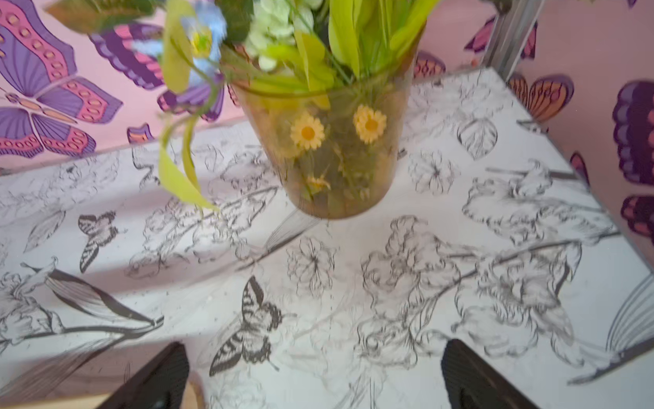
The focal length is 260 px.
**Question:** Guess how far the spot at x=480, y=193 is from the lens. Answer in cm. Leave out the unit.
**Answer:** 30.1

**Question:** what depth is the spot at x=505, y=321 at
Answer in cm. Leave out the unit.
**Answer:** 23.4

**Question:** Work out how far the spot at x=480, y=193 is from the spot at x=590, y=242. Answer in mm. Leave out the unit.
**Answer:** 98

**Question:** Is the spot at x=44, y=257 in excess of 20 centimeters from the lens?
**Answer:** yes

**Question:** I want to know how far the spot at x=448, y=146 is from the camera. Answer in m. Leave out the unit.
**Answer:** 0.340

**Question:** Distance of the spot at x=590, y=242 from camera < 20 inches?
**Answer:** yes

